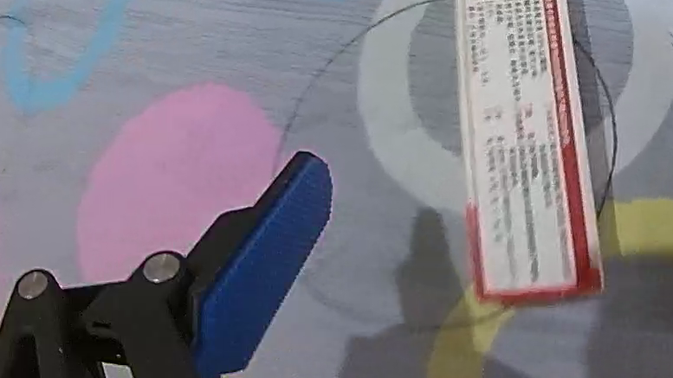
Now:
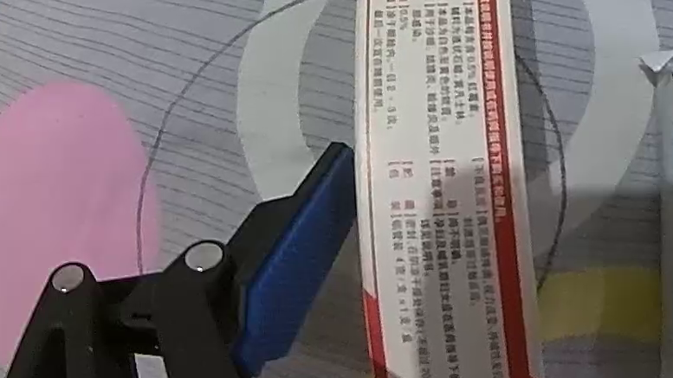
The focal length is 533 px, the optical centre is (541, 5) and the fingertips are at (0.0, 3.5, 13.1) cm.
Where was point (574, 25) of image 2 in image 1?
[616, 14]
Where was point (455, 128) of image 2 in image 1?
[531, 83]
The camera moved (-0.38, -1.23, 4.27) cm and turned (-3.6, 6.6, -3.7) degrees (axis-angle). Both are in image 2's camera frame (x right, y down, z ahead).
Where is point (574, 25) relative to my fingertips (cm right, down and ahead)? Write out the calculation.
Match in image 1: (616, 14)
Lens distortion: small
With the camera's turn undone = (616, 14) rotated by (3.6, -6.6, 3.7) degrees = (555, -17)
Disparity in y = -17 − 25 = -42 px
Pixels from centre = -17 − 5 = -22 px
Depth = (focal length × move down − pixels from centre × move ahead) / disparity = (533 × (-1.23) − (-22) × 4.27) / (-42) = (-655.59 − (-93.94)) / (-42) = -561.65 / (-42) = 13.4 cm
Right of the camera = (x − centre x) × depth / focal length = (574 − 541) × 13.4 / 533 = 0.8 cm
Down from the camera = (y − centre y) × depth / focal length = (25 − 5) × 13.4 / 533 = 0.5 cm
From the fingertips = (right, down, depth) − fingertips = (0.8, 0.5, 13.4) − (0.0, 3.5, 13.1) = (0.8, -3.0, 0.3) cm
Between the fingers? no
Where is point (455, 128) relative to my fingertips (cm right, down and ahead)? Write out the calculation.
Match in image 1: (531, 83)
Lens distortion: small
With the camera's turn undone = (531, 83) rotated by (3.6, -6.6, 3.7) degrees = (466, 47)
Disparity in y = 47 − 128 = -81 px
Pixels from centre = 47 − 5 = 42 px
Depth = (focal length × move down − pixels from centre × move ahead) / disparity = (533 × (-1.23) − 42 × 4.27) / (-81) = (-655.59 − 179.34) / (-81) = -834.93 / (-81) = 10.3 cm
Right of the camera = (x − centre x) × depth / focal length = (455 − 541) × 10.3 / 533 = -1.7 cm
Down from the camera = (y − centre y) × depth / focal length = (128 − 5) × 10.3 / 533 = 2.4 cm
From the fingertips = (right, down, depth) − fingertips = (-1.7, 2.4, 10.3) − (0.0, 3.5, 13.1) = (-1.7, -1.1, -2.8) cm
Between the fingers? maybe
